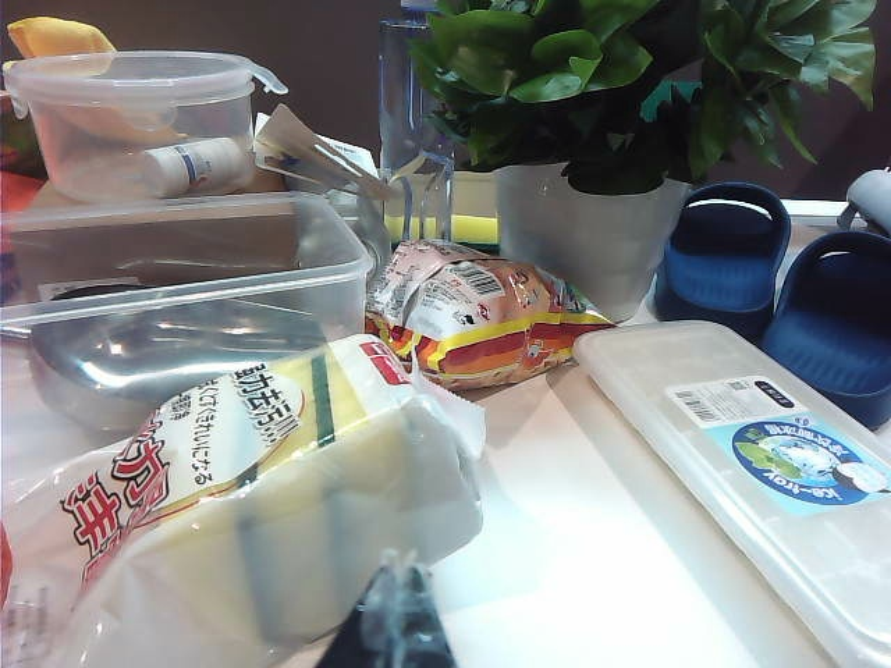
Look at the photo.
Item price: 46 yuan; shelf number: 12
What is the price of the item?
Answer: The item costs 46 yuan.
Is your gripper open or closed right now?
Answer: It looks closed.
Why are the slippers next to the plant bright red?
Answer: They're blue, not red.
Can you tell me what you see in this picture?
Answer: I see a cluttered white table with clear plastic containers, a packaged sponge, a snack bag, an ice tray, a pair of slippers and a leafy plant in a pot.
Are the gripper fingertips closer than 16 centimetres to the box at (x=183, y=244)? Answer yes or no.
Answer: No.
